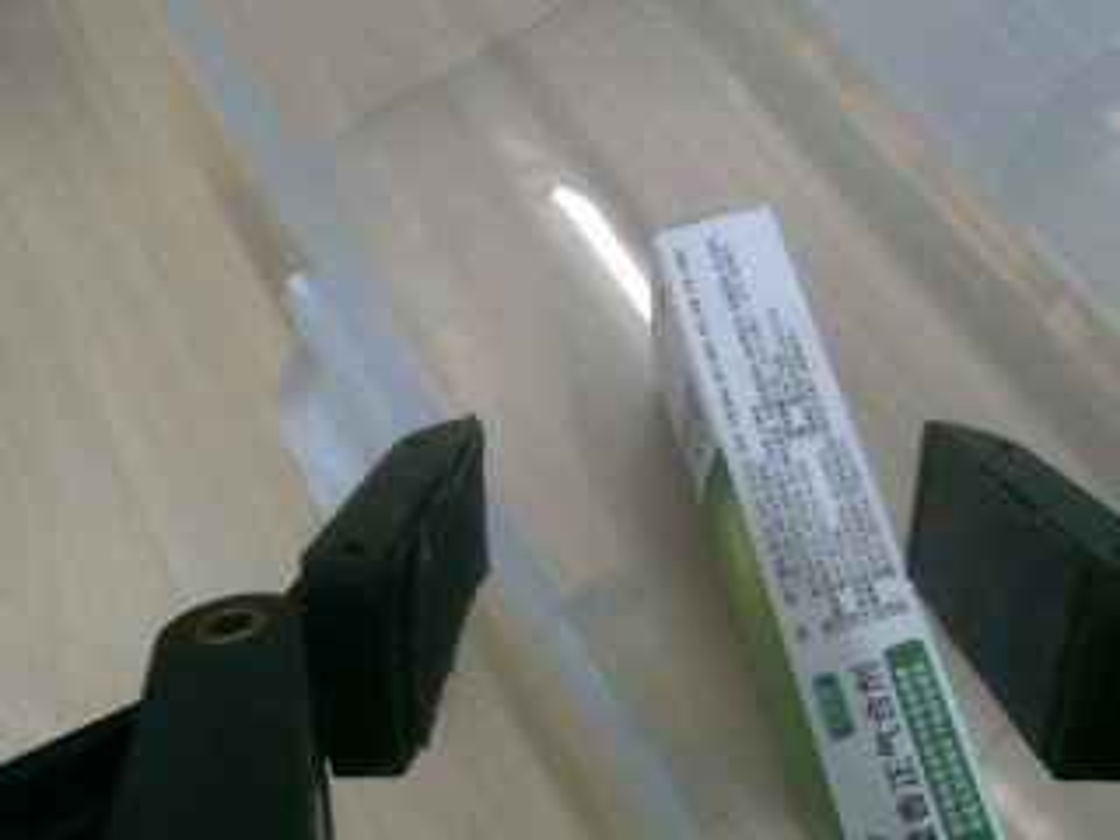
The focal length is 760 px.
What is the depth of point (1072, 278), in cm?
26.4
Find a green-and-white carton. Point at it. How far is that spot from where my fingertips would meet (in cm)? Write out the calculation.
Where the fingertips would meet: pixel (688, 478), depth: about 11.2 cm
Green-and-white carton: pixel (789, 509), depth: about 14.8 cm
Ahead = object depth - fingertip depth = 14.8 - 11.2 = 3.6 cm
Right of the fingertips: about 2.3 cm
Down from the fingertips: about 0.9 cm
Distance = sqrt(ahead^2 + right^2 + down^2) = sqrt(3.6^2 + 2.3^2 + 0.9^2) = 4.4 cm
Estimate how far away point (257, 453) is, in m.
0.254
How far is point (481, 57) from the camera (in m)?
0.297
